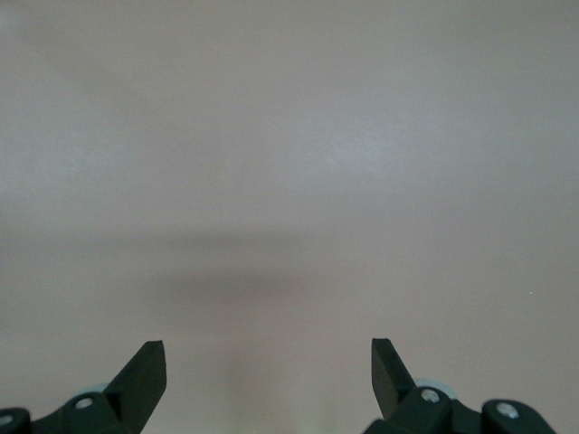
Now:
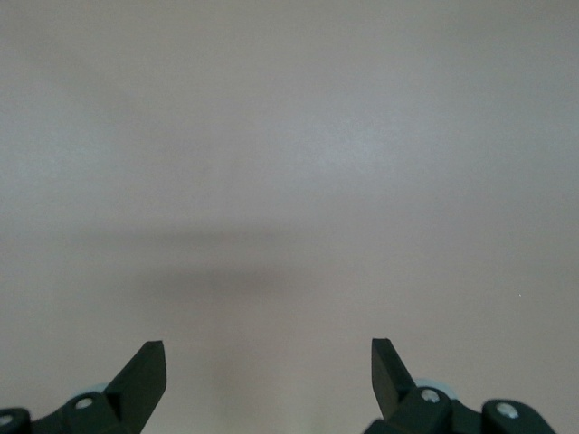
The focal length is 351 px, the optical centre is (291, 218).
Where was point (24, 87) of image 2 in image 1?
[45, 90]
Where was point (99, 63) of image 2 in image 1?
[115, 66]
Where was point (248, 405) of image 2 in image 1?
[258, 400]
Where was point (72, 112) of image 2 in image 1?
[90, 114]
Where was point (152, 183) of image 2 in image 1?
[165, 181]
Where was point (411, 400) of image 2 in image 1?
on the gripper
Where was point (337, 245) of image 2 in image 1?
[346, 242]
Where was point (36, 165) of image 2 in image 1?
[56, 164]
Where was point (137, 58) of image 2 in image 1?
[152, 61]
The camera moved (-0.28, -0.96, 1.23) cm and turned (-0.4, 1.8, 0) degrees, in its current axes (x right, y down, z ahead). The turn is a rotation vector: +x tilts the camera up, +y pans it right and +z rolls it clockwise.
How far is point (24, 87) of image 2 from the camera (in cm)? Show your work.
Same point in image 1: (45, 90)
Lens distortion: small
With the camera's turn undone = (45, 90) rotated by (0.4, -1.8, 0) degrees = (28, 84)
Parallax in x = 28 − 24 = 4 px, too small to triangulate
Depth by eye ≈ 62.1 cm
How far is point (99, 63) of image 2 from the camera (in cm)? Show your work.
Same point in image 1: (115, 66)
Lens distortion: small
With the camera's turn undone = (115, 66) rotated by (0.4, -1.8, 0) degrees = (100, 61)
Parallax in y = 61 − 63 = -2 px, too small to triangulate
Depth by eye ≈ 61.3 cm
